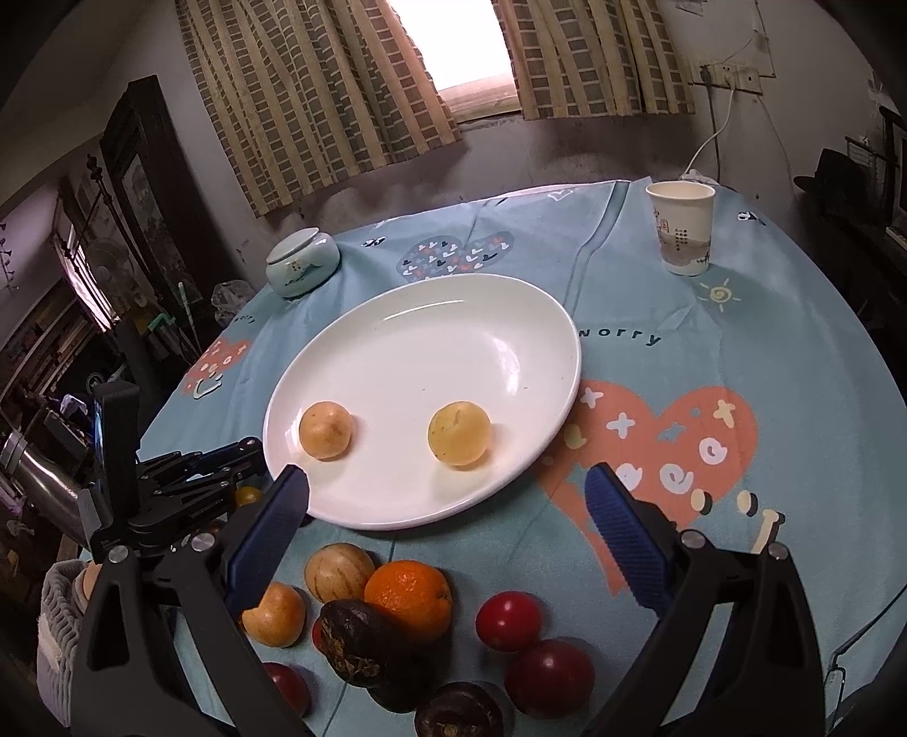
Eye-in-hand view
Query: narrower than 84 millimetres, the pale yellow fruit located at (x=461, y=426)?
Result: yes
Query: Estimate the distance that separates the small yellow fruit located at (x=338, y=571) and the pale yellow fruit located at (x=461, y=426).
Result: ~108 millimetres
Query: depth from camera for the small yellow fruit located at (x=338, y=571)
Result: ~156 millimetres
